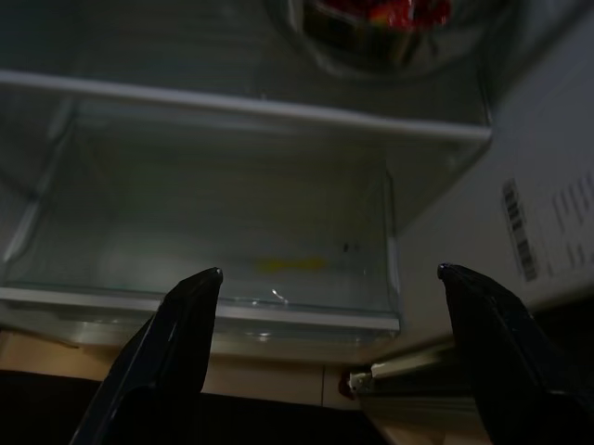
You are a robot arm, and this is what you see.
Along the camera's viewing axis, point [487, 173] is 241 millimetres out.
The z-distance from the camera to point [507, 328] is 76 millimetres.
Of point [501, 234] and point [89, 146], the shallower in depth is point [501, 234].
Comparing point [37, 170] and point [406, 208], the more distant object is point [37, 170].
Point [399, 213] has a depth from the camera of 419 millimetres.
